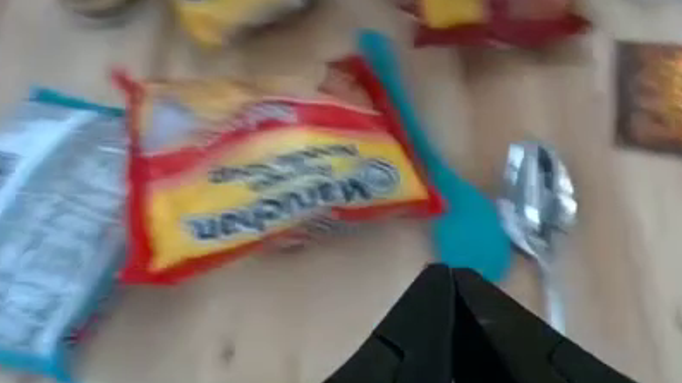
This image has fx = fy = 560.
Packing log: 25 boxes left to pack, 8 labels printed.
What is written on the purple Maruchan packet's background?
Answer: The Maruchan packet isn't purple; it's red and yellow.
From where this photo was taken, how far away is the red ramen packet at (x=282, y=196) (cm)?
Answer: 25.5 cm
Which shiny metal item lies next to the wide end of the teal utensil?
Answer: A silver metal spoon lies next to the wide end of the teal utensil.
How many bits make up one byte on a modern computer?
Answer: One byte is made up of eight bits.
Distance between the spoon at (x=538, y=196) and the red ramen packet at (x=282, y=196) please
Report lengths in cm.
Answer: 12.5 cm
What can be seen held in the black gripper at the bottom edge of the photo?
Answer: Nothing can be seen held in the gripper.
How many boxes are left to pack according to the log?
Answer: There are 25 boxes left to pack.
